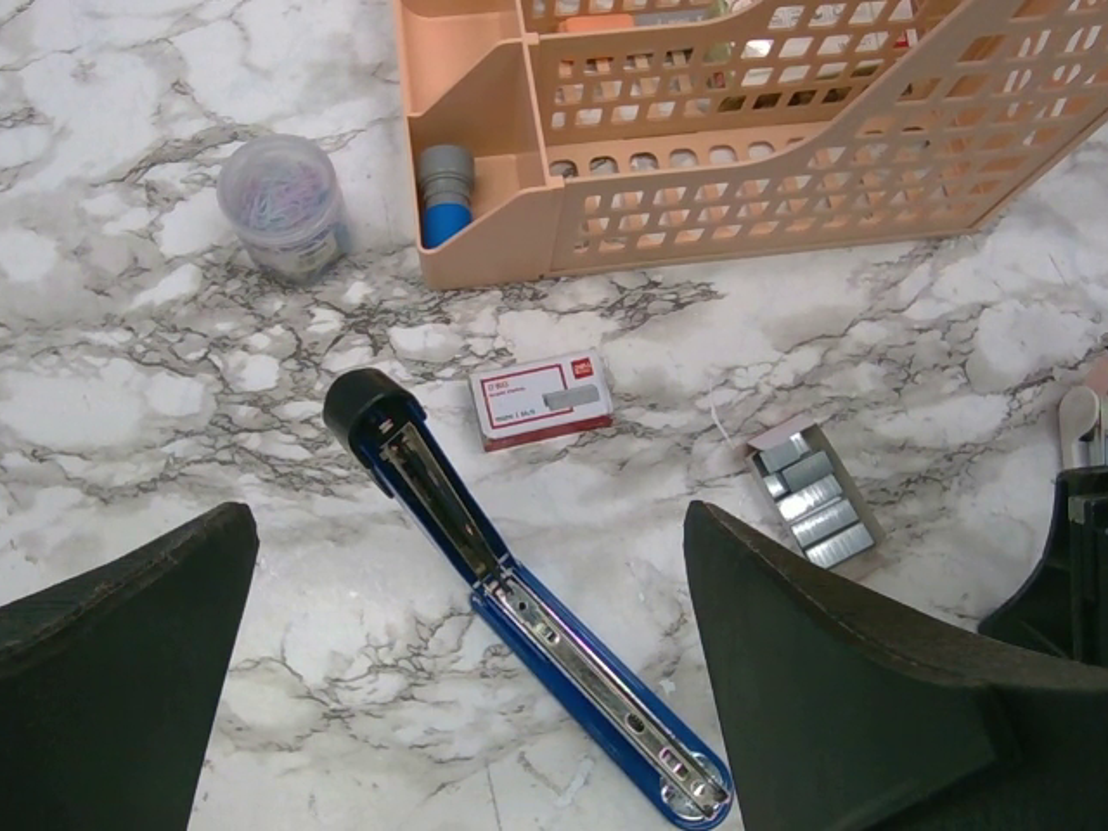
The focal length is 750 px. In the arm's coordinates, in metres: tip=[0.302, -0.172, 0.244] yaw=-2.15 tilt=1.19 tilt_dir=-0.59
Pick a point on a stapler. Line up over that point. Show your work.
Stapler: at (525, 624)
Going straight down, the gripper lands at: (470, 609)
Error right in the picture ≈ 0.026 m
Error up in the picture ≈ -0.008 m
Picture right, in the arm's axes = (cos(yaw), sin(yaw)) = (cos(-2.15), sin(-2.15)) = (-0.547, -0.837)
Picture up, in the arm's axes = (-sin(yaw), cos(yaw)) = (0.837, -0.547)
Move = error right × picture right + error up × picture up = 0.026 × (-0.547, -0.837) + (-0.008) × (0.837, -0.547) = (-0.021, -0.017) m
Target = tip + move = (0.302, -0.172) + (-0.021, -0.017) = (0.281, -0.189) m
Length of the move = √((-0.021)² + (-0.017)²) = 0.027 m
Already lined up (within 0.02 m)? 0.027 ≥ 0.02, so no
